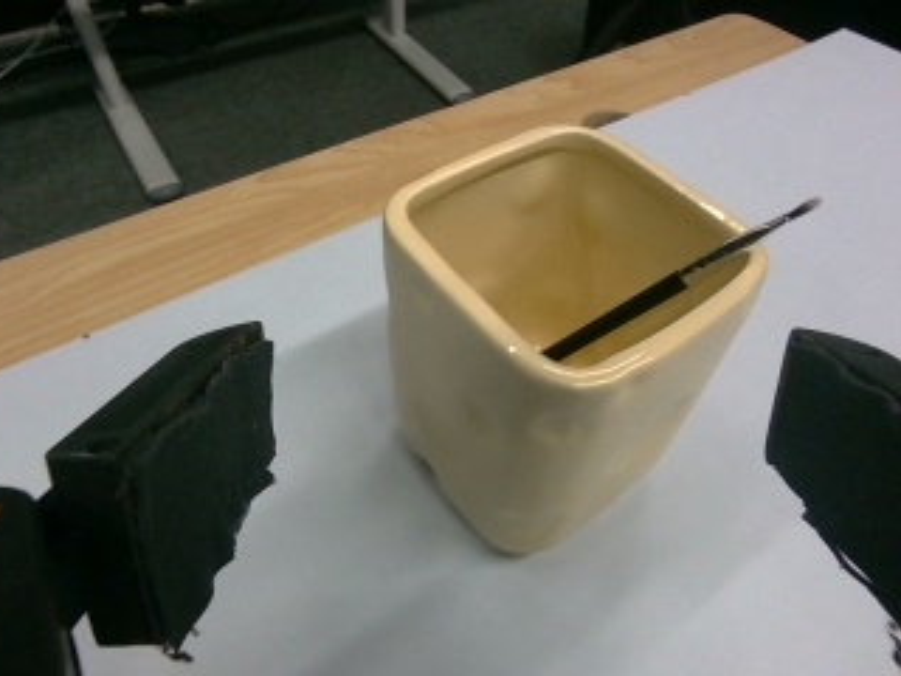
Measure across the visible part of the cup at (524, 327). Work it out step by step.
True size ≈ 12.2 cm
Opposite edges: (432, 467), (639, 155)
Size in pixels = √((639 - 432)² + (467 - 155)²) = 374 px
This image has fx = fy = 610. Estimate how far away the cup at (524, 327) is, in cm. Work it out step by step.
Distance = focal length × true size / size in pixels = 610 × 12.2 / 374 = 19.9 cm
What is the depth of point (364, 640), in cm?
19.9
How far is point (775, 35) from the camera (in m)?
0.531
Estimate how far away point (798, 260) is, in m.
0.323
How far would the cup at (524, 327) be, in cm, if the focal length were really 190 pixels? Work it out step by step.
Distance = focal length × true size / size in pixels = 190 × 12.2 / 374 = 6.2 cm
